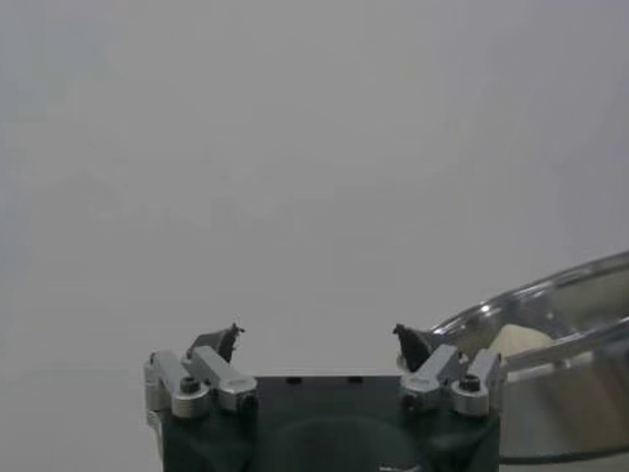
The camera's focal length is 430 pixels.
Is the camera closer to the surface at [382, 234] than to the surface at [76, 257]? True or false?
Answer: false
